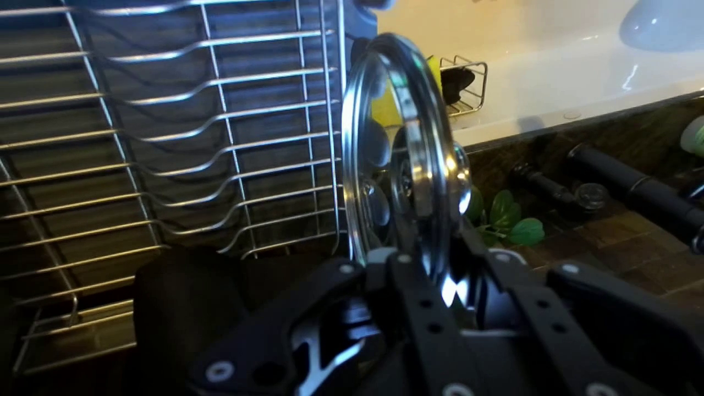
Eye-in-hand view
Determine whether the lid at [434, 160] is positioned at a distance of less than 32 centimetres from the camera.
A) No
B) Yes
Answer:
B
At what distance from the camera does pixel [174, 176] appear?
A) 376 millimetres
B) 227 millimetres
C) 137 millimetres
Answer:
A
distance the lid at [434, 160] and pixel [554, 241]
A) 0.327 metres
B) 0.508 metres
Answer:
B
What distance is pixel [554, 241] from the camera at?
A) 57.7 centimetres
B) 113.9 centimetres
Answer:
A
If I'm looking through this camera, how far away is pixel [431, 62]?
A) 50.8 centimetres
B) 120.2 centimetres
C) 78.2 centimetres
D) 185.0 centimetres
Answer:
A
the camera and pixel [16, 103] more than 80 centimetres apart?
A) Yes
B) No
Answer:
B
